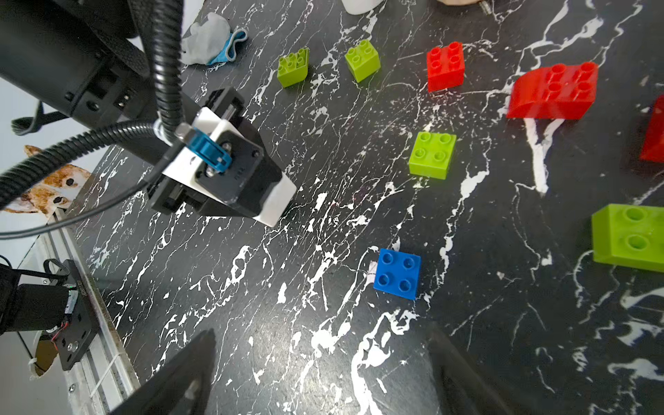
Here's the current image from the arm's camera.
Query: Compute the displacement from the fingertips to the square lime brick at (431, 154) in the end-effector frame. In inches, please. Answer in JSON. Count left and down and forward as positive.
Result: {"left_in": -3.6, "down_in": -1.5, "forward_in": 5.5}
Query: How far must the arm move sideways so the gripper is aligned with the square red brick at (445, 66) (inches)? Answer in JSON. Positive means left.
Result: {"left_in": -4.6}
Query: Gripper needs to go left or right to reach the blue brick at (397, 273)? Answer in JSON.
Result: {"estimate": "right"}
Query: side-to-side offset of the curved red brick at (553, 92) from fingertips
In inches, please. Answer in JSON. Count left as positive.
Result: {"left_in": -6.8}
